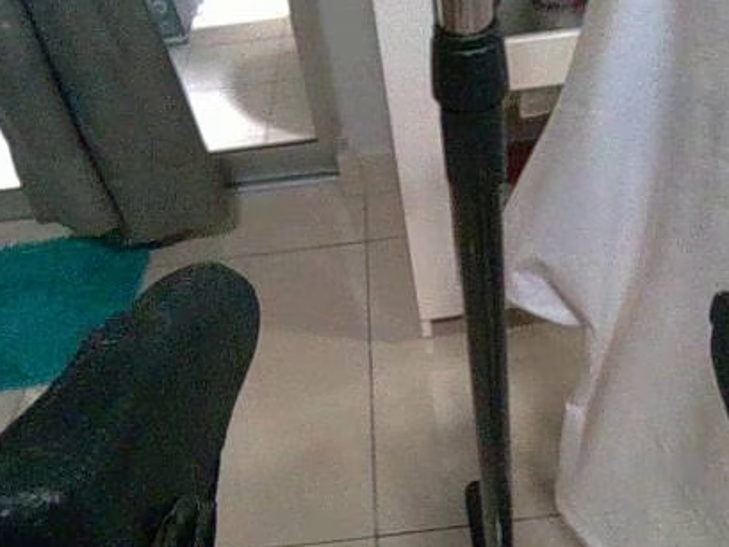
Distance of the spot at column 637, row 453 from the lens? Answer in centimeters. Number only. 49.9
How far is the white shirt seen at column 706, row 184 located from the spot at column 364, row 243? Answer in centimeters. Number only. 87.4
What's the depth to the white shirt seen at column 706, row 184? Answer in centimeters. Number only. 38.0
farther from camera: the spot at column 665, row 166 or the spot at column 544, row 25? spot at column 544, row 25
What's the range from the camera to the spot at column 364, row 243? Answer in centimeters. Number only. 123.4
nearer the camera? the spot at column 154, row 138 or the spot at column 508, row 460 spot at column 508, row 460
